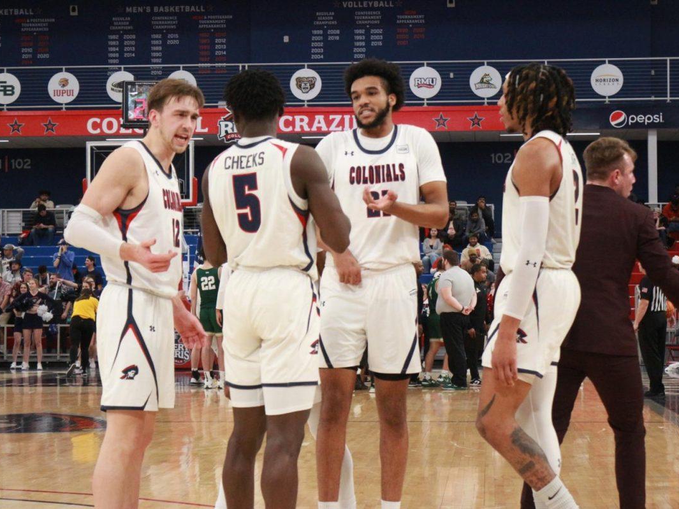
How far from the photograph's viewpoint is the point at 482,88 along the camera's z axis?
2408 centimetres

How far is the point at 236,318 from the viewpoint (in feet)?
11.7

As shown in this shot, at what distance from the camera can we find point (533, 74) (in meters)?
3.64

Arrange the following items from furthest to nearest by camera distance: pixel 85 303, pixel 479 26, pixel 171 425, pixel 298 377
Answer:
pixel 479 26
pixel 85 303
pixel 171 425
pixel 298 377

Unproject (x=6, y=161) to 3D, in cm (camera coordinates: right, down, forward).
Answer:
(-989, -277, 2633)

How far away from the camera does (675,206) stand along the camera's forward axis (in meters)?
20.6

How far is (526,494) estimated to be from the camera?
3.98 meters

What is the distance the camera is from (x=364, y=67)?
433 centimetres

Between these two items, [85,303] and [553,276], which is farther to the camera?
[85,303]

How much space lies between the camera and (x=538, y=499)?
363 centimetres

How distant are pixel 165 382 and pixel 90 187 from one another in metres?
0.87

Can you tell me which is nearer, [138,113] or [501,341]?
[501,341]

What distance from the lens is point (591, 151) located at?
427 cm

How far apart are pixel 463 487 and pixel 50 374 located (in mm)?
11013

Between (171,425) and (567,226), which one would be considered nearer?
(567,226)

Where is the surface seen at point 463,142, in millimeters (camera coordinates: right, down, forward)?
(3546, -3217, 25343)

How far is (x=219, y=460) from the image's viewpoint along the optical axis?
641cm

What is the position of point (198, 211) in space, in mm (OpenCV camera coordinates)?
(-3492, -1074, 21939)

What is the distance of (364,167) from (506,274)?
959 millimetres

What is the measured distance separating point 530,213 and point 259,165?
1083 millimetres

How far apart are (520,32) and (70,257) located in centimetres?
1468

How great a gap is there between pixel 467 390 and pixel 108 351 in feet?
29.2

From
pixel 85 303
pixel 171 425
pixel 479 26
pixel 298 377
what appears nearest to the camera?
pixel 298 377
